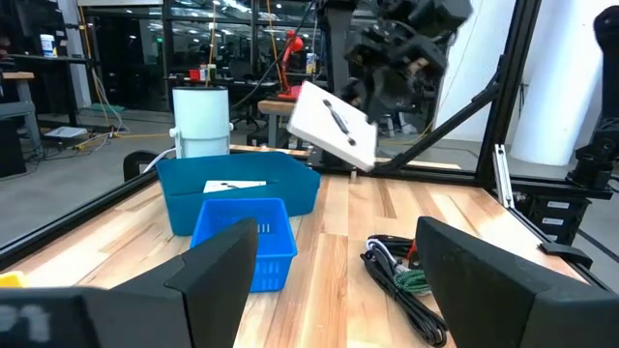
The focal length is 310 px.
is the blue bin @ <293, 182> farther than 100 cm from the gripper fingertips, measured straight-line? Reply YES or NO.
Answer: NO
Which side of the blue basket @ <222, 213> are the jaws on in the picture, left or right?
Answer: right
